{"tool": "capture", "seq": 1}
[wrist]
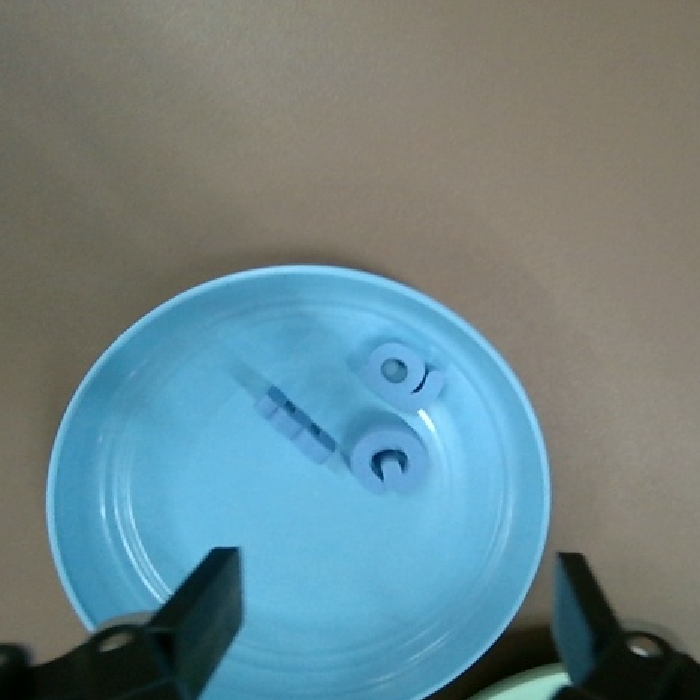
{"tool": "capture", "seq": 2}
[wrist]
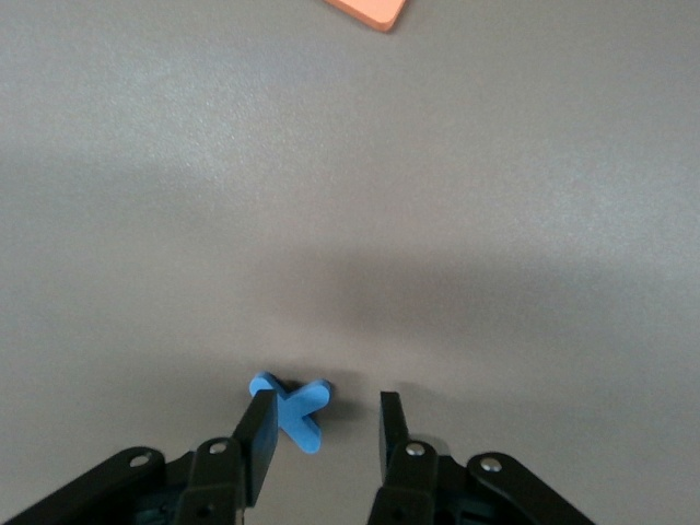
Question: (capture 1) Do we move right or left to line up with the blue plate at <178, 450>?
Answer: left

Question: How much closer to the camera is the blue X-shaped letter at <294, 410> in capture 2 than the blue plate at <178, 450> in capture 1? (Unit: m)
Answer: 0.073 m

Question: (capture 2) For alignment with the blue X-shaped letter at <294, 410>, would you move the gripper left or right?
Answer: left

